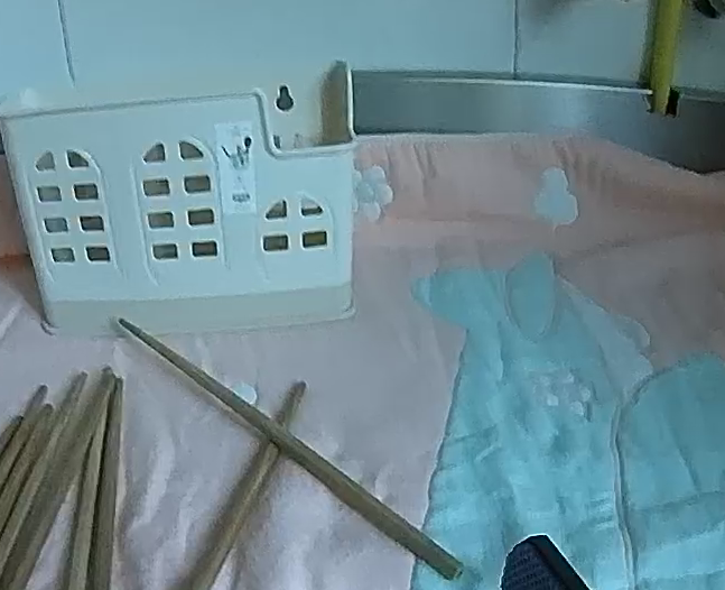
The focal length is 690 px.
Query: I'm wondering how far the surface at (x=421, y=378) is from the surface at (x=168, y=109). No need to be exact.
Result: 0.19 meters
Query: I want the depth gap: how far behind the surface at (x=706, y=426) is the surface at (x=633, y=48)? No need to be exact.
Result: 0.17 meters
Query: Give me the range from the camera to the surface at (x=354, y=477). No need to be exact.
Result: 0.30 meters
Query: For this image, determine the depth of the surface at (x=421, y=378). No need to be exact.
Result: 0.37 meters
